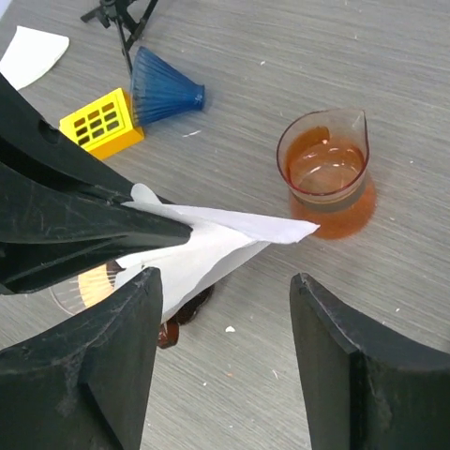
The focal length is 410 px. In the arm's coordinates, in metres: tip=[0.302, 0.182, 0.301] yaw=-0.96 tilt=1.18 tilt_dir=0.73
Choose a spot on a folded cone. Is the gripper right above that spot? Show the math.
Folded cone: pixel (216, 239)
Going straight down, the gripper lands at: (310, 324)
Offset right in the picture: about -0.013 m
Offset up in the picture: about 0.023 m
Picture right, in the arm's axes = (cos(yaw), sin(yaw)) = (cos(-0.96), sin(-0.96)) = (0.574, -0.819)
Picture up, in the arm's axes = (-sin(yaw), cos(yaw)) = (0.819, 0.574)
Move = offset right * picture right + offset up * picture up = -0.013 * (0.574, -0.819) + 0.023 * (0.819, 0.574) = (0.011, 0.024) m
Target = tip + move = (0.302, 0.182) + (0.011, 0.024) = (0.313, 0.206) m
Length of the move = sqrt(0.011^2 + 0.024^2) = 0.026 m
Lined up (within 0.02 m)? 0.026 >= 0.02, so no
